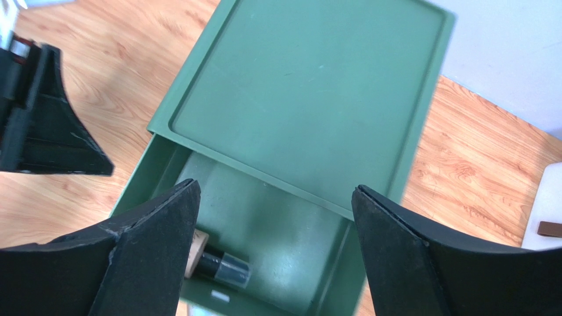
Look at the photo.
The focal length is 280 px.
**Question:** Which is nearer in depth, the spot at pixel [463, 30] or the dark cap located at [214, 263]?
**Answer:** The dark cap located at [214, 263].

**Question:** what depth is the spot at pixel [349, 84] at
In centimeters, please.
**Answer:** About 22.0cm.

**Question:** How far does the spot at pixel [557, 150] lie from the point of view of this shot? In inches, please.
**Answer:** About 19.5in.

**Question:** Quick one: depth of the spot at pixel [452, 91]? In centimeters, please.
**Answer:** About 49.1cm.

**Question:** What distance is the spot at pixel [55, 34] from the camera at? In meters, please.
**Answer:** About 0.415m.

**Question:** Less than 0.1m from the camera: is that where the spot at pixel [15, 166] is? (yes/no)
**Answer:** No.

